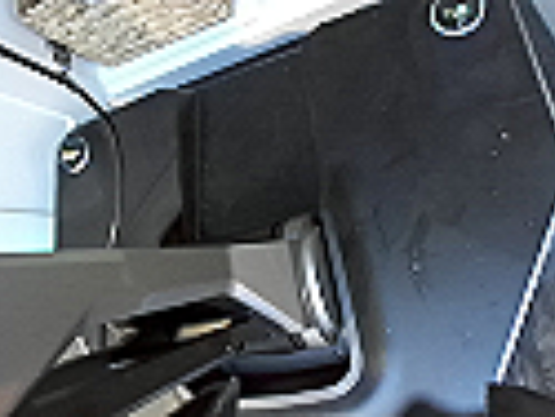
Depth reading at pixel (24, 357)?
roughly 13.4 cm

What is the direct line distance between pixel (455, 219) and pixel (210, 42)?
roughly 59.7 cm

How far off is pixel (24, 303) from pixel (246, 161)?
roughly 40.1 cm

For pixel (246, 161) and pixel (24, 303), how much farther from the camera is the first?
roughly 38.7 cm

Are the camera and pixel (268, 73) separated by more than 82 cm? Reply YES or NO.
NO

I want to know how far pixel (210, 42) is from the camera.
roughly 76.5 cm

